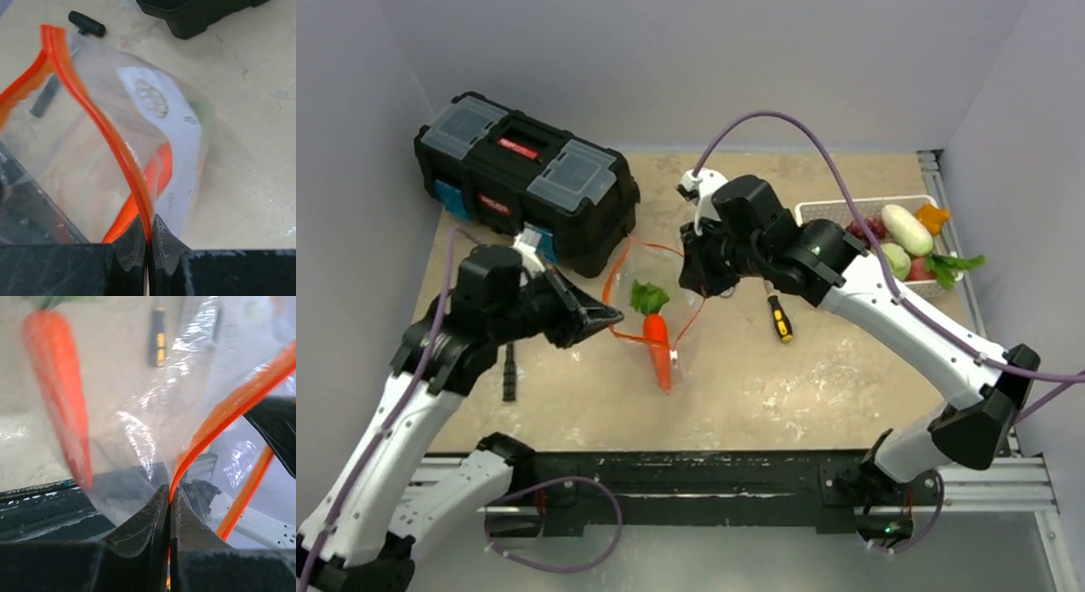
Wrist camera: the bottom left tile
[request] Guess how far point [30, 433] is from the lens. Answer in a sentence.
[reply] Measured from the camera, point [30, 433] is 37.6 centimetres away.
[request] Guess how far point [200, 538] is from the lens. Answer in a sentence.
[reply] Measured from the camera, point [200, 538] is 7.6 centimetres away.
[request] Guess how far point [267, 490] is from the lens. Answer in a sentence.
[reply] Measured from the camera, point [267, 490] is 78.2 centimetres away.
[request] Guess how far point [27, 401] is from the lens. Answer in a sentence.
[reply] Measured from the camera, point [27, 401] is 35.9 centimetres away.
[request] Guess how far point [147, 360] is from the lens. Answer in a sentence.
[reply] Measured from the camera, point [147, 360] is 49.6 centimetres away.
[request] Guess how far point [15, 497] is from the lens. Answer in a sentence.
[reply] Measured from the camera, point [15, 497] is 38.7 centimetres away.
